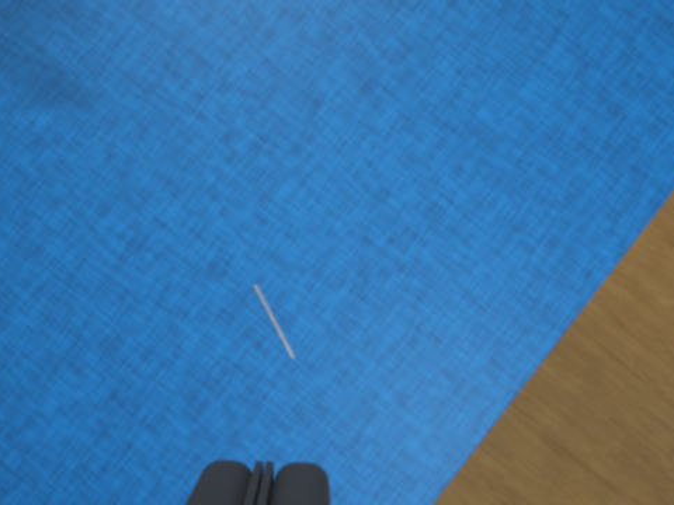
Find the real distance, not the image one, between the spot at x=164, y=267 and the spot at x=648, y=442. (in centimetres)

Looks like 133.3 centimetres.

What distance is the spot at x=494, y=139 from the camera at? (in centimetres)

43.9 centimetres or so.

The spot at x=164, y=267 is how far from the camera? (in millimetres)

Roughly 425 millimetres from the viewpoint.

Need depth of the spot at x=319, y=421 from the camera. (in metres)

About 0.424 metres.

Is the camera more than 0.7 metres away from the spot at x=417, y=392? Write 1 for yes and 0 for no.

0

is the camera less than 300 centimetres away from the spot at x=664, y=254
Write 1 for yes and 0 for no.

1

